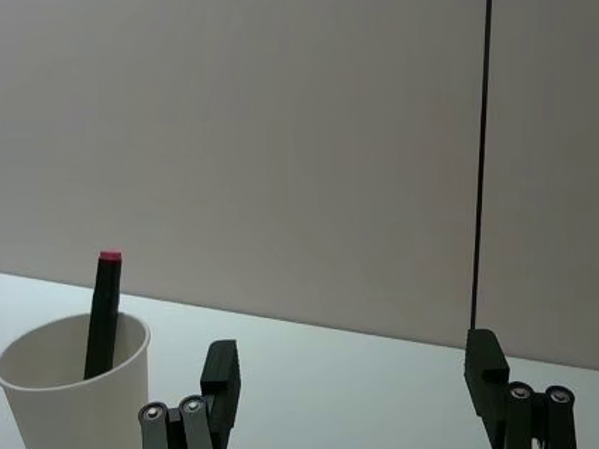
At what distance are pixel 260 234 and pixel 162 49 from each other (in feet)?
0.683

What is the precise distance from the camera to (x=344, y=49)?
18.69 inches

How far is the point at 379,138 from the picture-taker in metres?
0.489

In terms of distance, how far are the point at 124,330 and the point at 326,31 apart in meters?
0.292

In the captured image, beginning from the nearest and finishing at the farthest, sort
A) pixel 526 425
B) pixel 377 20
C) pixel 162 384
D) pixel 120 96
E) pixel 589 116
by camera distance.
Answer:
pixel 526 425 → pixel 589 116 → pixel 377 20 → pixel 162 384 → pixel 120 96

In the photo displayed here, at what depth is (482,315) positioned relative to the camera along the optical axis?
0.505 metres

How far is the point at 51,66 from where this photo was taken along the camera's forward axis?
0.608 metres

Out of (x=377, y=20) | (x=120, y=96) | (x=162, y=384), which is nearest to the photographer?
(x=377, y=20)

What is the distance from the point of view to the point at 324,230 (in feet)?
1.786

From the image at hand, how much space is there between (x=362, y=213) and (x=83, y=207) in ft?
1.117

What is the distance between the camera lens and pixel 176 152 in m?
0.584

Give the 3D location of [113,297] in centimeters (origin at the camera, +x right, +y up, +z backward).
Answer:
(-12.4, -4.9, -38.3)

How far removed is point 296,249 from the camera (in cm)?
56.5

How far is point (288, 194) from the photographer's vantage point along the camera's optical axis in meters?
0.548

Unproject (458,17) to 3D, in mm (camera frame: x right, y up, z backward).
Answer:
(127, 165, -425)

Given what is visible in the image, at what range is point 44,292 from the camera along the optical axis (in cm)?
68.8

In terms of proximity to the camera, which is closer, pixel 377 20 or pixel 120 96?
pixel 377 20

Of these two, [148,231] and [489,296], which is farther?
[148,231]

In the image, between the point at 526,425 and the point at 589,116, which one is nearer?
the point at 526,425

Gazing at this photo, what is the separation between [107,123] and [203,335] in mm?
250

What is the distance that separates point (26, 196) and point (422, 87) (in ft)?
1.640

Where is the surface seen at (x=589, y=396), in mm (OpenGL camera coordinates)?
(239, -142, -449)

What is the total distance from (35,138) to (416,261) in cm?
45.5
